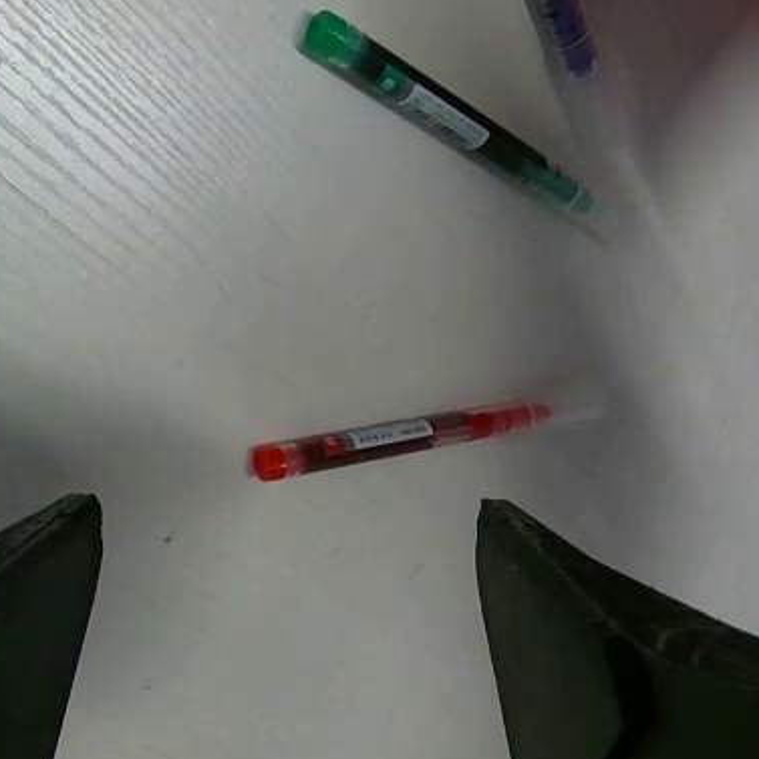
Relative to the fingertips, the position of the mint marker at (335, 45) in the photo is higher.
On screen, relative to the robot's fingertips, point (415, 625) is lower.
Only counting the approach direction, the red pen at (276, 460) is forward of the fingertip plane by 5 cm.
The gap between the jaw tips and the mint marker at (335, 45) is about 11 cm.
